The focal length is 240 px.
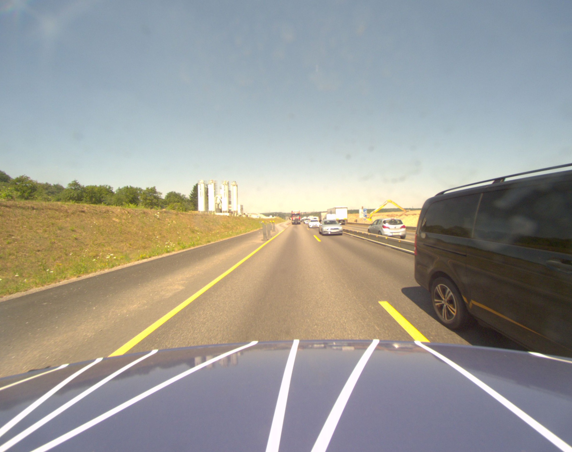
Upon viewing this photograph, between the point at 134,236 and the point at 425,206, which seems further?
the point at 134,236

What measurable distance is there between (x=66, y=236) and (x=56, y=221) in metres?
1.62

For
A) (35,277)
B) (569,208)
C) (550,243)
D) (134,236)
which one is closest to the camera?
(550,243)

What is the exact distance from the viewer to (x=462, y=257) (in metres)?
2.69

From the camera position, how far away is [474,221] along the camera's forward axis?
8.43ft

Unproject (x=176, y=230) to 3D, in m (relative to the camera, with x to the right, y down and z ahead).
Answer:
(-10.19, 0.38, 22.57)

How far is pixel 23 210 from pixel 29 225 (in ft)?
4.48

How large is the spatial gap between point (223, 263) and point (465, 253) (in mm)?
8365

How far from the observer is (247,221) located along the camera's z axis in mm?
57720

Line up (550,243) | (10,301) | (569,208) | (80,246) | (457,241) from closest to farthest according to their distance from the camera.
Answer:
(550,243) < (569,208) < (457,241) < (10,301) < (80,246)

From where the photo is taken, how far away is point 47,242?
11330 mm

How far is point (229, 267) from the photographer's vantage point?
8.68 m

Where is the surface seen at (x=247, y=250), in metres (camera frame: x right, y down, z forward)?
(-2.10, 1.37, 13.28)

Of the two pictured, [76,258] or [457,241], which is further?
[76,258]

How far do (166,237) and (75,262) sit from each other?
8945 mm

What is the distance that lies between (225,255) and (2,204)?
1072 centimetres

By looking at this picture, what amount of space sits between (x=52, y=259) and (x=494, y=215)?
14.5m

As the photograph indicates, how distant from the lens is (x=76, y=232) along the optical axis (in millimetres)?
13358

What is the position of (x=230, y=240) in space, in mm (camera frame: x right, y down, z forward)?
(-4878, 1253, 21082)

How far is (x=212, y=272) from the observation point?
7955 mm

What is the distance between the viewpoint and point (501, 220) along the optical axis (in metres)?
2.32

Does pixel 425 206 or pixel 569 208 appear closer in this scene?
pixel 569 208

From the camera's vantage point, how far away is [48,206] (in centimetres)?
1402
